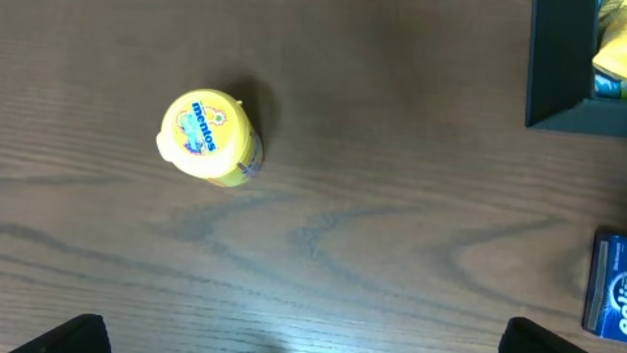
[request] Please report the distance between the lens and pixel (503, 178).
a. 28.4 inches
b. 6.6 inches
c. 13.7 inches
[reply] c
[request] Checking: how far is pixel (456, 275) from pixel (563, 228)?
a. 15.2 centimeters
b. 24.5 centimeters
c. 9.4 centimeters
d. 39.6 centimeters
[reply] c
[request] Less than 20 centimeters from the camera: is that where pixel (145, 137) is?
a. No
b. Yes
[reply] a
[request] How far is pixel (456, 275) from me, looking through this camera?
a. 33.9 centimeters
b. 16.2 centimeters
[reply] a
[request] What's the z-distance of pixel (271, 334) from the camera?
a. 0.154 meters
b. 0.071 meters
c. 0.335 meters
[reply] c
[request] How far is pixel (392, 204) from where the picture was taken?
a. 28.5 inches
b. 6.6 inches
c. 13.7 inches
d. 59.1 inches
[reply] c
